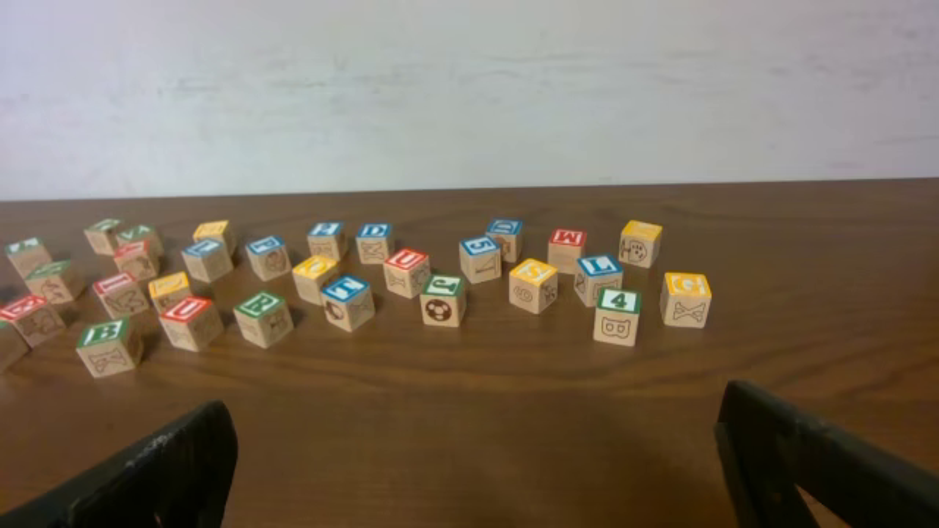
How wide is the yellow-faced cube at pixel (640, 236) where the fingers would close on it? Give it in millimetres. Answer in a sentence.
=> Side to side, the width of the yellow-faced cube at pixel (640, 236) is about 33mm.
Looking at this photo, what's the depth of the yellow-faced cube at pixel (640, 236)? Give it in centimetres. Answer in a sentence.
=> The camera is separated from the yellow-faced cube at pixel (640, 236) by 43.1cm.
